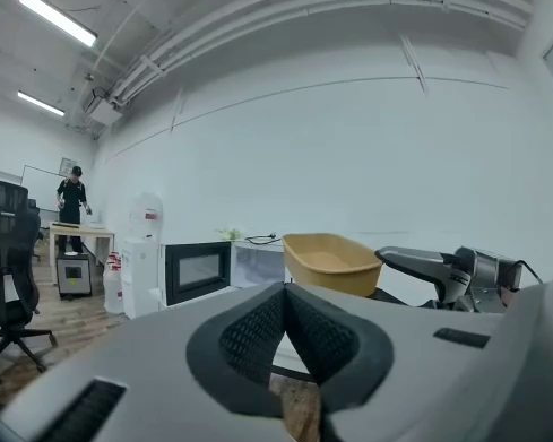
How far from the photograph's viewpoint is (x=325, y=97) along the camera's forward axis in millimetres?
1115

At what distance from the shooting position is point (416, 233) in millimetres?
870

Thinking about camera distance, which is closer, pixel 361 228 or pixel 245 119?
pixel 361 228

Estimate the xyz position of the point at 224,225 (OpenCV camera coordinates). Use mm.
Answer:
(-440, 43, 1435)

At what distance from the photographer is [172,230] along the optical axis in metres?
1.74

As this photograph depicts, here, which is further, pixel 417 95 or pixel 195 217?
pixel 195 217

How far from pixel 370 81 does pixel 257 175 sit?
1.22 meters

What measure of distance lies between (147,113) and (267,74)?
2.51 metres

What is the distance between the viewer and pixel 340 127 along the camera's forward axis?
1.07 metres

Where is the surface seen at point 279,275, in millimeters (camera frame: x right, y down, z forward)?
(16, 286, 893)

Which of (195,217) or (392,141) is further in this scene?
(195,217)

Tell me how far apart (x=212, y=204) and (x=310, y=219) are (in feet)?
2.96

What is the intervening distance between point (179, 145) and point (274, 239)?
165.2 centimetres

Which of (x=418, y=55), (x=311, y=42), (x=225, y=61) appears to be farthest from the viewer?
(x=225, y=61)

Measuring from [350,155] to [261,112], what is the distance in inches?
35.14

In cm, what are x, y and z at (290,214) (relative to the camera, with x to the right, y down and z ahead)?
(9.5, -4.7, 120.3)

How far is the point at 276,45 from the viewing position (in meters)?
1.34

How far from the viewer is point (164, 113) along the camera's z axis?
2.06 meters

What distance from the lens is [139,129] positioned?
239.1 centimetres

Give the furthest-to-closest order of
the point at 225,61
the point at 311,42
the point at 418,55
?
the point at 225,61, the point at 311,42, the point at 418,55

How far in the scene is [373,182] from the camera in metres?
0.98

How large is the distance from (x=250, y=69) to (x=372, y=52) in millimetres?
1296

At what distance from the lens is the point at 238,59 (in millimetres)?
1547
